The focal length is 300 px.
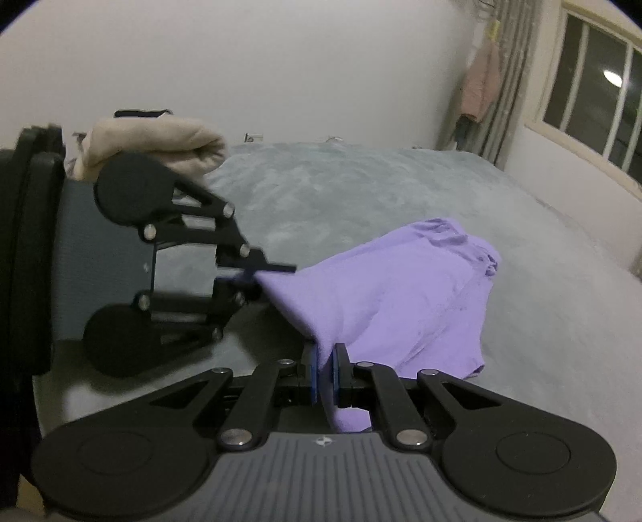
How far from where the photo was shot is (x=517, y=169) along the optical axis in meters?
2.034

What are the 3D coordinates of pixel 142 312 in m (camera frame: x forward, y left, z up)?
(0.145, 0.102, -0.019)

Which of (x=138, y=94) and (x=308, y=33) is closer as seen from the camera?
(x=138, y=94)

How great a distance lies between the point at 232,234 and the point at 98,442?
0.502 feet

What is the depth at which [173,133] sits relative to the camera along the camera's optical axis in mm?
282

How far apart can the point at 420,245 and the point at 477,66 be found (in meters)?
2.293

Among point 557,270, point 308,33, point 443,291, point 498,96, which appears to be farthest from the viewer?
point 498,96

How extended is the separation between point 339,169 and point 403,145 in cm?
185.5

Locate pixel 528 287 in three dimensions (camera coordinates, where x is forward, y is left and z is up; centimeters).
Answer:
(39.3, -32.4, -1.4)

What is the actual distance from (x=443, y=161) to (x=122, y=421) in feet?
3.947

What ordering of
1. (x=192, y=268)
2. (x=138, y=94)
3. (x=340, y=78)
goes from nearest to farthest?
(x=192, y=268) < (x=138, y=94) < (x=340, y=78)

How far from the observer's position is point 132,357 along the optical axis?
5.63 inches

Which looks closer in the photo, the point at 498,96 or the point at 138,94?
the point at 138,94

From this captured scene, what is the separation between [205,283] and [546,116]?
112.53 inches

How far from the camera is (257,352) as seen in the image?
20.9 centimetres

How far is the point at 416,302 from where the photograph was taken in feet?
0.930

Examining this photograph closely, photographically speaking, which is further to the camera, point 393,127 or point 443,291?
point 393,127

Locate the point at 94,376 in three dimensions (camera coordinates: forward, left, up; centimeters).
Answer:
(15.0, 15.6, -6.6)

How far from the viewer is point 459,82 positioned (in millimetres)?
2038

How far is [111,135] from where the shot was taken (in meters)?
0.234

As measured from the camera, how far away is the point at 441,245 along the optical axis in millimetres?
403

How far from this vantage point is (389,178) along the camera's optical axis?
2.037 feet

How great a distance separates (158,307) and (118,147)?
229 mm
